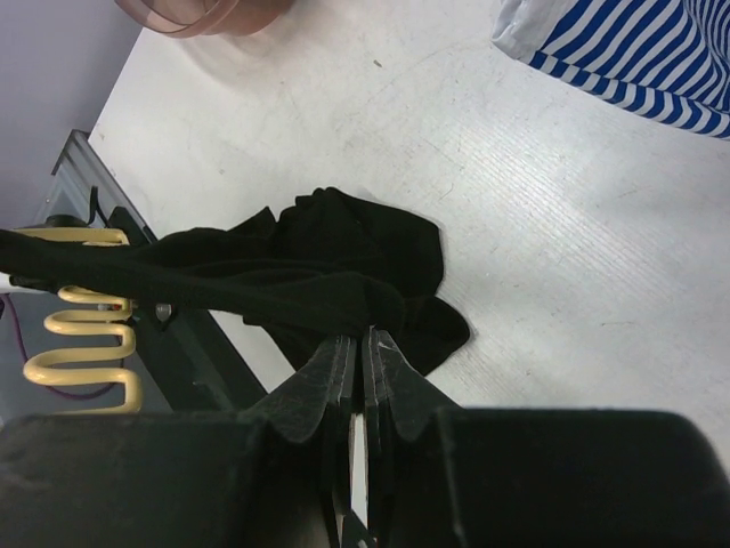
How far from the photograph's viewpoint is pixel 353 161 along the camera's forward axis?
1.515ft

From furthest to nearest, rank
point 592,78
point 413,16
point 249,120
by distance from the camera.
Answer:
point 249,120
point 413,16
point 592,78

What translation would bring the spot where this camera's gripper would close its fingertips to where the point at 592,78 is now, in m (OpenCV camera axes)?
(0.092, -0.094, 0.022)

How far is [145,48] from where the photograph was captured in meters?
0.650

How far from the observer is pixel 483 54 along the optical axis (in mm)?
399

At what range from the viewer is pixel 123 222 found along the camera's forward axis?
644mm

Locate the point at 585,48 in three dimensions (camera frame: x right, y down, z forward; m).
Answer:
(0.080, -0.080, 0.159)

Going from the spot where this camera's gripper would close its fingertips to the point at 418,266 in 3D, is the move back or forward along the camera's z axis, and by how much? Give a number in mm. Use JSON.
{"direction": "forward", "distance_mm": 254}

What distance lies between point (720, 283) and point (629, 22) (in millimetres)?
238

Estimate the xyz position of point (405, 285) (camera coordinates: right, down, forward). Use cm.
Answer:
(3.9, 1.2, 40.7)

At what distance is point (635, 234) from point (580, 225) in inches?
1.55

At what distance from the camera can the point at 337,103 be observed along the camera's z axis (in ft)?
1.559

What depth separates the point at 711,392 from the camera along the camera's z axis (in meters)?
0.308

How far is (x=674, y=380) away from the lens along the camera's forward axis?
31.8 centimetres

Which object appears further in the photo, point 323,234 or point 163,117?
point 163,117

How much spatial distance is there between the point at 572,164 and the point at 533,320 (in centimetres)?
12.9

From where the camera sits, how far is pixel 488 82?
0.396 meters

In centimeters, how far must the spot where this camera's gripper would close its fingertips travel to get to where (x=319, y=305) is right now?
1.6

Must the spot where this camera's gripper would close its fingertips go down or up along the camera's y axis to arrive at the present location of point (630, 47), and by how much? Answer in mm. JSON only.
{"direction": "up", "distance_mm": 101}

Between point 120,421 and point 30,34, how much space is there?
2.658 feet

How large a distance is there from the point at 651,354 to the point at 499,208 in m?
0.161

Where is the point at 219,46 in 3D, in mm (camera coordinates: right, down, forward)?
(-183, -290, 570)

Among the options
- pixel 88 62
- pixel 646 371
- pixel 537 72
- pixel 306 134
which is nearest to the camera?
pixel 646 371

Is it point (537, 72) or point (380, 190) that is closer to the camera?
point (537, 72)

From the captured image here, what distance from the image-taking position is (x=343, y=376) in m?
0.097

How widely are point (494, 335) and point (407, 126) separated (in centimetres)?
21.2
